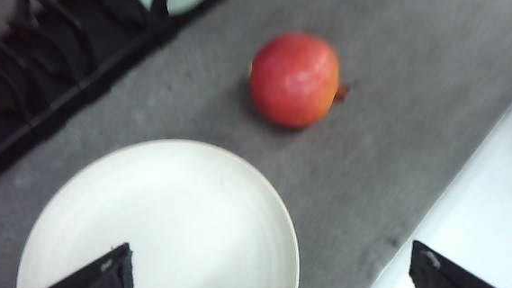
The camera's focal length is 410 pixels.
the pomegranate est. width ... 8.3 cm
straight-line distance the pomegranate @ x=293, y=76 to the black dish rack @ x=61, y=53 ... 21.8 cm
